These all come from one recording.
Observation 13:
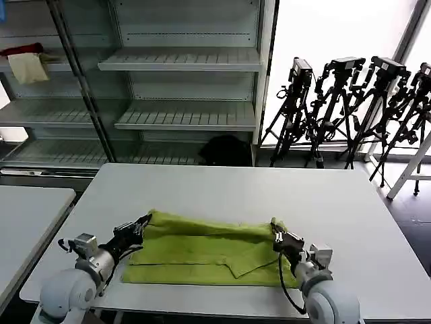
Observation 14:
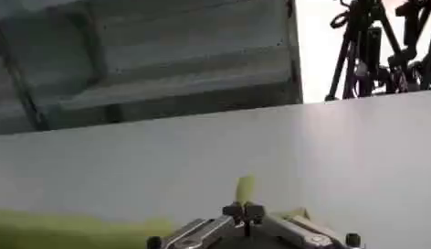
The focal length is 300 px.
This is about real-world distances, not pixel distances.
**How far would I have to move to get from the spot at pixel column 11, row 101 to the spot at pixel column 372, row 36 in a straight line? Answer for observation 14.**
It's about 1.52 metres.

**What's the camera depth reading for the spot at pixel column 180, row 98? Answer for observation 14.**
The spot at pixel column 180, row 98 sits about 1.47 metres away.

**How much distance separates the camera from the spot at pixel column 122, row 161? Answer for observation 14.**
It's roughly 0.47 metres from the lens.

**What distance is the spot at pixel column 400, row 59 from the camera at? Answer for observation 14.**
Its depth is about 0.99 metres.

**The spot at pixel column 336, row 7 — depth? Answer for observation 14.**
It's about 1.23 metres away.

